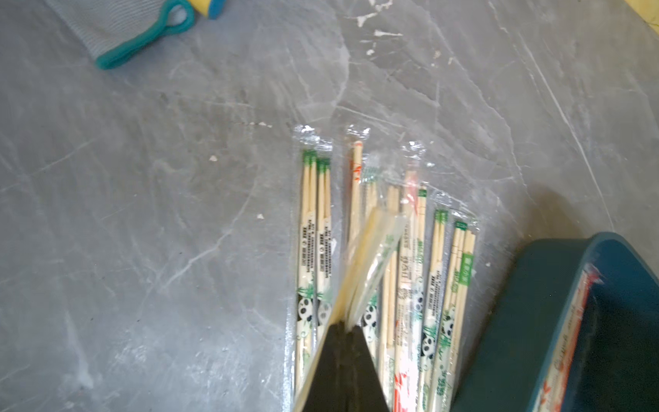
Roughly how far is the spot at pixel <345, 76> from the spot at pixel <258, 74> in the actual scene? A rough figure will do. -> 7 cm
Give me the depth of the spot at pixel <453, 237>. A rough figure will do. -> 24 cm
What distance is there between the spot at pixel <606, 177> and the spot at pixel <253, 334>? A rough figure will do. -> 45 cm
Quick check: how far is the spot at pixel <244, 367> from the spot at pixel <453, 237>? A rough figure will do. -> 20 cm
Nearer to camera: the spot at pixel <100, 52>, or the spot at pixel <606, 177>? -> the spot at pixel <100, 52>
